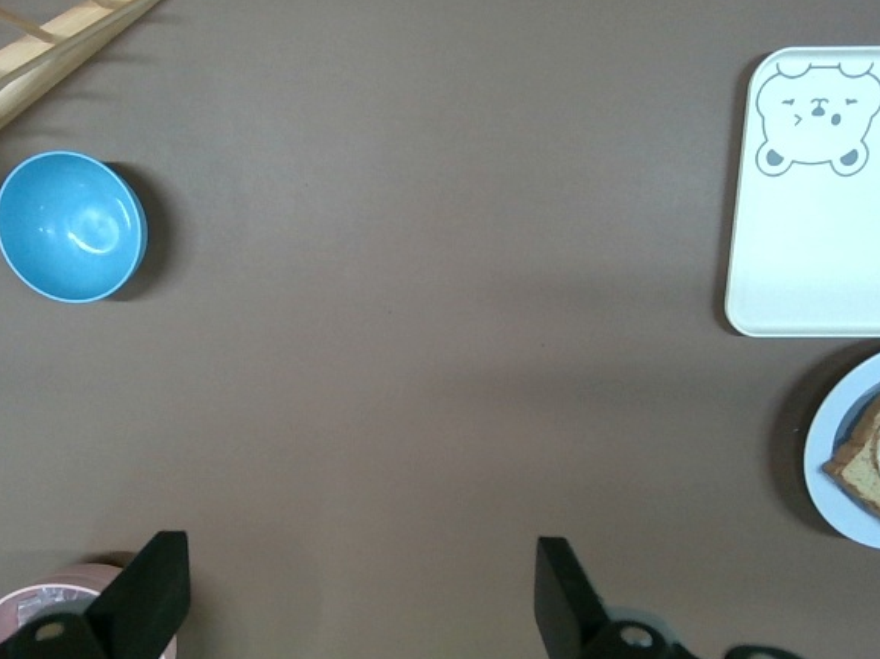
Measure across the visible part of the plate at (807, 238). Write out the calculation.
True span ~ 26.8 cm
Edge pixels: (804, 47), (804, 335)
Span in the image = 335 - 47 = 288 px
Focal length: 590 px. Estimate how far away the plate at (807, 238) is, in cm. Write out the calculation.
Depth = focal length * true span / span in the image = 590 * 26.8 / 288 = 54.9 cm
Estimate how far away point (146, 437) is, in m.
0.62
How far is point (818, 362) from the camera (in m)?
0.59
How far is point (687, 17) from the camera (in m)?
0.53
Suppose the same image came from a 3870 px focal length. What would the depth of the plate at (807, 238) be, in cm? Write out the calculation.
Depth = focal length * true span / span in the image = 3870 * 26.8 / 288 = 360.1 cm
